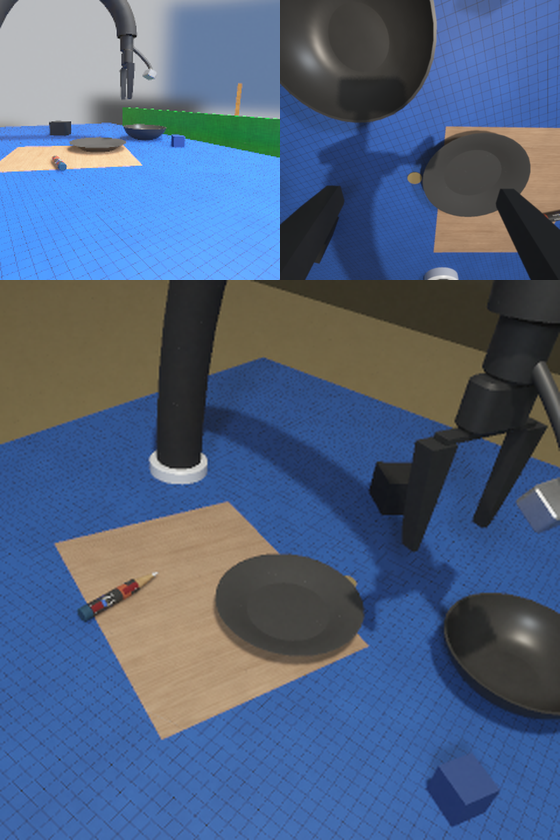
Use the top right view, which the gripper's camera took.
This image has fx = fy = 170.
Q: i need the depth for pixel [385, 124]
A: 24.7 cm
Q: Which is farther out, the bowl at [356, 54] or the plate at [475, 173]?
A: the plate
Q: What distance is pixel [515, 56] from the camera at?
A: 20.8 cm
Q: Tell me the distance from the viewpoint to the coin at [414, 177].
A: 29.1 cm
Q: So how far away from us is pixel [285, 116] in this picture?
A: 24.0 cm
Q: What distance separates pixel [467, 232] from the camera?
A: 36.5 cm
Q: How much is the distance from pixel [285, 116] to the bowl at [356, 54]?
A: 14.2 cm
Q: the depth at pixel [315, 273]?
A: 43.6 cm
